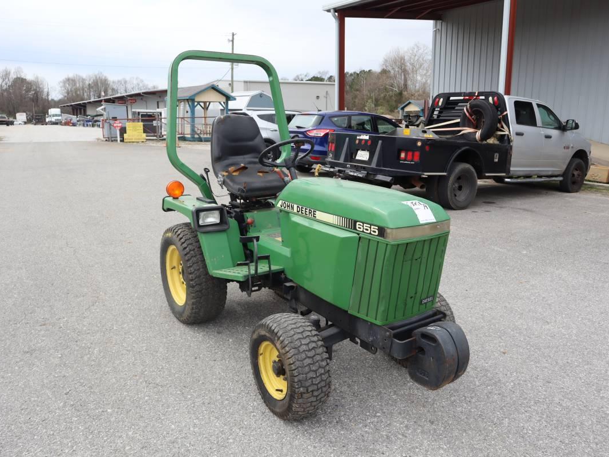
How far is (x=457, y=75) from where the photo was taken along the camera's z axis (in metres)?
18.3

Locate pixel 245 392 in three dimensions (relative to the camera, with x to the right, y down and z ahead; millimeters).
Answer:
(-354, 974, 2983)

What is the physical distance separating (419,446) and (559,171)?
30.4ft

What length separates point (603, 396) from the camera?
298cm

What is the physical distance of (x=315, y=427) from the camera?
2.66m

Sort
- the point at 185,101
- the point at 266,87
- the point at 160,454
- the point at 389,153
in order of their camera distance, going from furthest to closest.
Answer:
the point at 266,87, the point at 185,101, the point at 389,153, the point at 160,454

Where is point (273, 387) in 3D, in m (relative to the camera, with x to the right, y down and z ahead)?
(-0.17, 0.88, 2.79)

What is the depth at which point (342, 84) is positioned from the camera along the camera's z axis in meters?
15.9

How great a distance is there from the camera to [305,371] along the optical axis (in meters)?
2.50

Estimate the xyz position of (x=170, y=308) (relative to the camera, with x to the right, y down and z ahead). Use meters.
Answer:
(-1.10, 0.65, 4.10)

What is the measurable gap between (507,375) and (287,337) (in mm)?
1564

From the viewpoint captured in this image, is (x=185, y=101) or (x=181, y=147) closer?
(x=181, y=147)

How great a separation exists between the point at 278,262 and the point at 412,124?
857cm

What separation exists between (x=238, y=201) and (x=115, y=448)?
1969 millimetres

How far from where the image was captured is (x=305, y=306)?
3156 millimetres

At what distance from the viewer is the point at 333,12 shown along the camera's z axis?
51.8ft

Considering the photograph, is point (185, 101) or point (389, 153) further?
point (185, 101)

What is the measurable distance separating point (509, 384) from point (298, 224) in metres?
1.64

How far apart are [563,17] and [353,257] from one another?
15.5 meters

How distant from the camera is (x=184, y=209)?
390 cm

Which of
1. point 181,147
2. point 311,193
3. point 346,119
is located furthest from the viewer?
point 181,147

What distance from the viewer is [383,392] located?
3004mm
